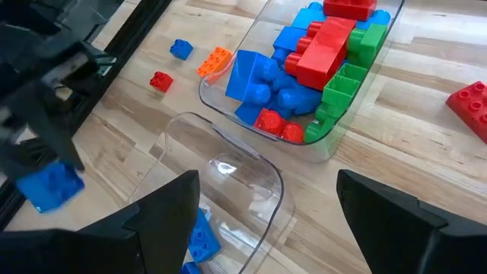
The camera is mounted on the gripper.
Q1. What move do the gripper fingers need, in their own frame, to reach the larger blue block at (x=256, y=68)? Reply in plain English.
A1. Using the gripper's own axes, the move from the fingertips to the larger blue block at (x=256, y=68) is 0 centimetres left, 3 centimetres up and 22 centimetres forward.

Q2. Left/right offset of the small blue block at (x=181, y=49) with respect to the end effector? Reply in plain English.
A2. Seen from the wrist camera, the small blue block at (x=181, y=49) is offset from the fingertips by 14 centimetres left.

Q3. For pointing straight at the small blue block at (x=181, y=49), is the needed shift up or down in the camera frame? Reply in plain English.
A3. Pointing the TCP at the small blue block at (x=181, y=49) means moving it in the image up.

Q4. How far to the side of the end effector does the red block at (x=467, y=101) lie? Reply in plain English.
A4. The lateral move that lines the hand up with the red block at (x=467, y=101) is 23 centimetres right.

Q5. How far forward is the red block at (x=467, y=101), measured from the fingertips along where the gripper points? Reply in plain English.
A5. Counting only the direction the gripper points, the red block at (x=467, y=101) is ahead of the jaw tips by 17 centimetres.

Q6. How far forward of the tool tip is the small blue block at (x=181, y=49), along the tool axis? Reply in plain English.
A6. The forward distance from the fingertips along the approach axis to the small blue block at (x=181, y=49) is 41 centimetres.

